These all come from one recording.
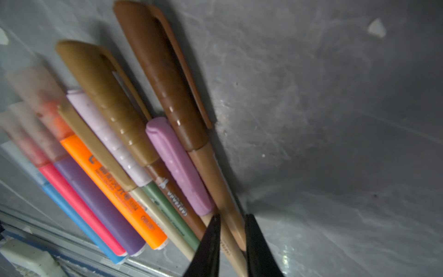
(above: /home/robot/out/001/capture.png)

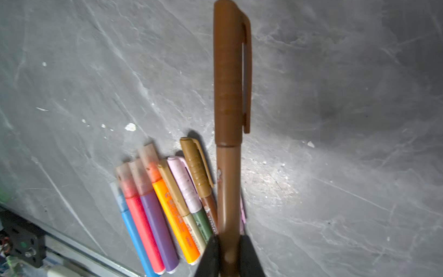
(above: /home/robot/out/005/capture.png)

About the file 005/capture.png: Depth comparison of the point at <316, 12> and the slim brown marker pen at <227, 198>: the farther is the point at <316, 12>.
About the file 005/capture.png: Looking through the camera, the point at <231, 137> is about 8 cm away.
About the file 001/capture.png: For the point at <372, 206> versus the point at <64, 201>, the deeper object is the point at <64, 201>.
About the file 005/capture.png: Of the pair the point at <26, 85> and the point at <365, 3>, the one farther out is the point at <26, 85>.
